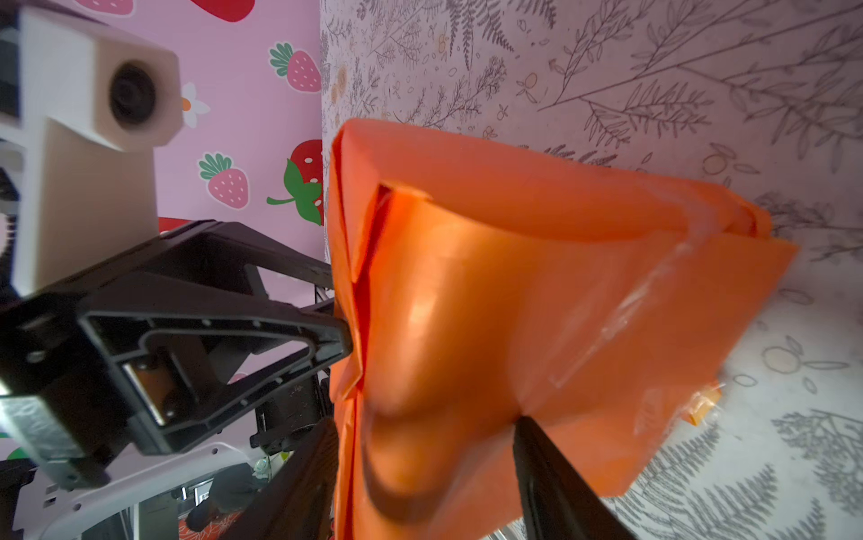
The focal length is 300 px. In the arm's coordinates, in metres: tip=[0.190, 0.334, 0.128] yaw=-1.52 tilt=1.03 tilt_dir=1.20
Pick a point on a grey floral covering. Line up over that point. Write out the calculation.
Grey floral covering: at (711, 91)
Spot straight below the gripper: (618, 355)
Gap right in the picture ≈ 0.031 m
Gap up in the picture ≈ 0.113 m
Picture right, in the arm's axes = (cos(yaw), sin(yaw)) = (cos(-1.52), sin(-1.52)) = (0.051, -0.999)
Picture up, in the arm's axes = (-sin(yaw), cos(yaw)) = (0.999, 0.051)
Move = gap right · picture right + gap up · picture up = 0.031 · (0.051, -0.999) + 0.113 · (0.999, 0.051) = (0.114, -0.025) m
Target = tip + move = (0.190, 0.334) + (0.114, -0.025) = (0.304, 0.309) m
Distance to move = √(0.114² + (-0.025)²) = 0.117 m
Lined up before the move (within 0.02 m)? 0.117 ≥ 0.02, so no
